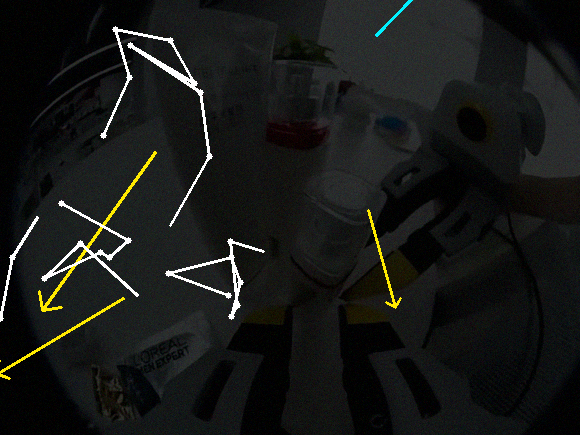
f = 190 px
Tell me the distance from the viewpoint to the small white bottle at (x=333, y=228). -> Roughly 7.8 centimetres.
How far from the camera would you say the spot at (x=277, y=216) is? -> Roughly 12.2 centimetres.
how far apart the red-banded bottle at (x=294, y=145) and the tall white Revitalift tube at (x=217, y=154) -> Roughly 4.4 centimetres.
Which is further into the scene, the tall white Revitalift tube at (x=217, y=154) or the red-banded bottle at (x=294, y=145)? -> The red-banded bottle.
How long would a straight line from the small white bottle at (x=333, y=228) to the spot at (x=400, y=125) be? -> Roughly 70.7 centimetres.
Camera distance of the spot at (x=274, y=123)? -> Roughly 9.1 centimetres.
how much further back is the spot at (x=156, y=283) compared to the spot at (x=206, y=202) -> Roughly 6.7 centimetres.
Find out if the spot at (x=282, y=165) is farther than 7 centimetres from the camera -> Yes.
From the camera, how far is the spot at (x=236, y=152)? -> Roughly 7.0 centimetres.
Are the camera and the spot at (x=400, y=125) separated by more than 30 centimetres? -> Yes.
